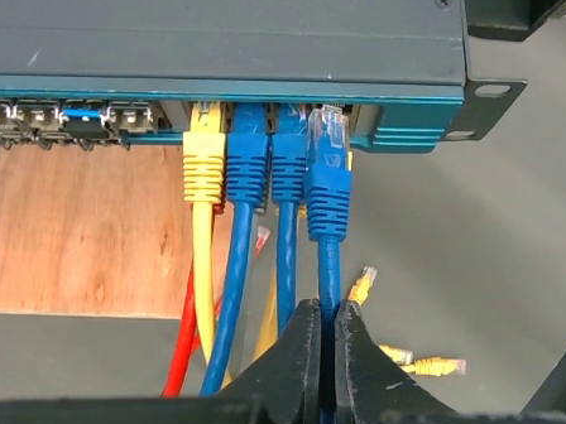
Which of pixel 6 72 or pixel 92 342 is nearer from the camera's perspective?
pixel 6 72

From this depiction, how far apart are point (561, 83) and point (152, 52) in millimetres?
494

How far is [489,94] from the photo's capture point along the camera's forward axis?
16.2 cm

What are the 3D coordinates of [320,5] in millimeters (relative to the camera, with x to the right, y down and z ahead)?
(12, -67, 165)

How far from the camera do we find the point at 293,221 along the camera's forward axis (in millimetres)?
162

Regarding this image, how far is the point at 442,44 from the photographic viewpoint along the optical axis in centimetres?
15.9

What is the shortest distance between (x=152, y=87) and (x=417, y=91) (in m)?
0.082

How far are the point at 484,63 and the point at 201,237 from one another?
0.465 meters

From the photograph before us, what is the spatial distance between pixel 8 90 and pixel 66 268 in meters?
0.309

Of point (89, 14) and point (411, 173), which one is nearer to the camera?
point (89, 14)

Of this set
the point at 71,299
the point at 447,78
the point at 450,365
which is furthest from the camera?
the point at 71,299

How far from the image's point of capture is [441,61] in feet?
0.517

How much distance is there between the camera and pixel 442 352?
41.2 centimetres

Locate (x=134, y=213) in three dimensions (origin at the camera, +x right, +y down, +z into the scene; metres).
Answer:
(-0.132, 0.002, 0.455)

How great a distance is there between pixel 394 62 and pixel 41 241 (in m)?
0.387

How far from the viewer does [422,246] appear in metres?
0.447

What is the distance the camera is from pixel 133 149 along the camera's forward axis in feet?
1.570

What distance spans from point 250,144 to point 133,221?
316mm

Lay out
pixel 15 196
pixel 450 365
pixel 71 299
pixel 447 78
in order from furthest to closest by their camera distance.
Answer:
pixel 15 196 → pixel 71 299 → pixel 450 365 → pixel 447 78

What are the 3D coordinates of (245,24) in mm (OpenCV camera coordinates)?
(-11, -59, 163)

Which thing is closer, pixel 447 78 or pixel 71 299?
pixel 447 78

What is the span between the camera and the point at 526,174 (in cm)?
47.2

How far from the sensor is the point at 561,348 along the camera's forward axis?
16.20 inches
